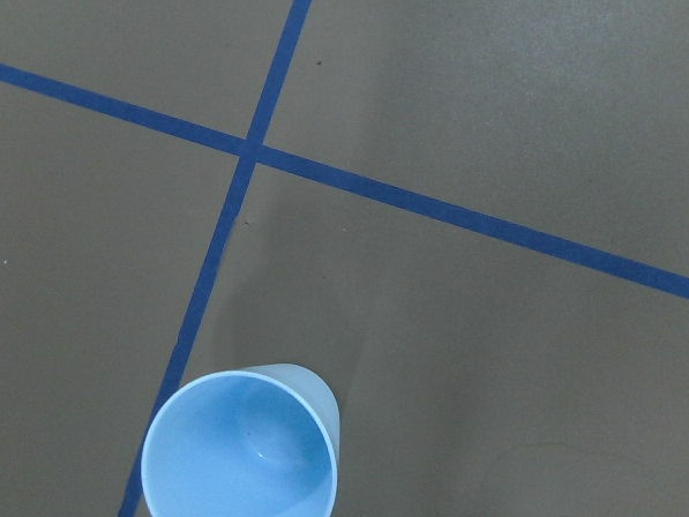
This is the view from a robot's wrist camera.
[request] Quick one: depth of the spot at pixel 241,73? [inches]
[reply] Approximately 12 in
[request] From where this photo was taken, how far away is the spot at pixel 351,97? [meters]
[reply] Approximately 0.28 m
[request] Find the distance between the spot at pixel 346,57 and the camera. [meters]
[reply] Approximately 0.29 m
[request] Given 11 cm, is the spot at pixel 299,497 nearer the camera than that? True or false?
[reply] False
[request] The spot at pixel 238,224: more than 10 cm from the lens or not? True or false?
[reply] True
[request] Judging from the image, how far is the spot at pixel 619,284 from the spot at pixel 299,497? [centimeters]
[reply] Approximately 19 cm
